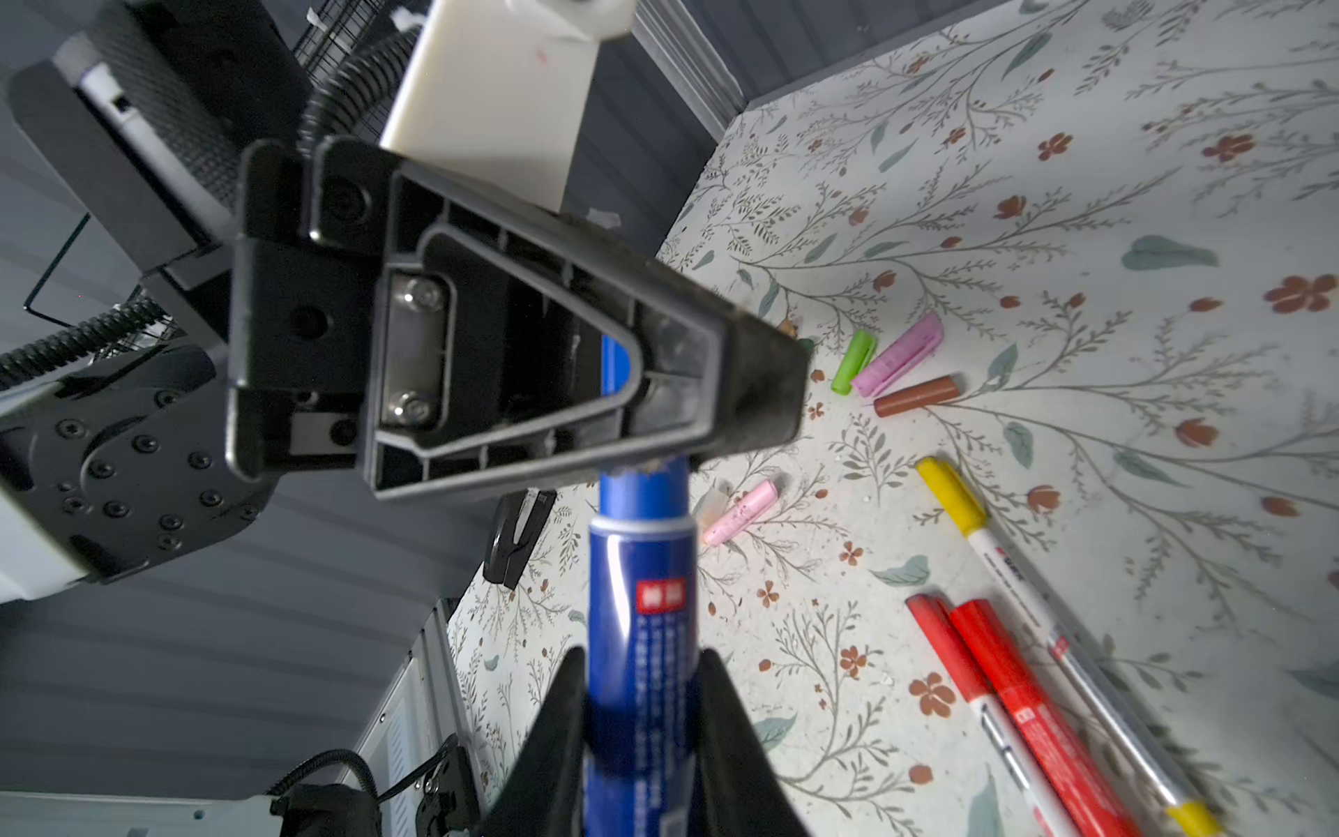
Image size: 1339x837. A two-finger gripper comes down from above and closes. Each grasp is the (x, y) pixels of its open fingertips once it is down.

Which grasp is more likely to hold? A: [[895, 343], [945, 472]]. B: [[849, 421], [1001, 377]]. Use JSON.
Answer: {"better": "B", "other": "blocked"}

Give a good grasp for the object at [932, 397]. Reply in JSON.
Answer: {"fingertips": [[843, 416], [1011, 382]]}

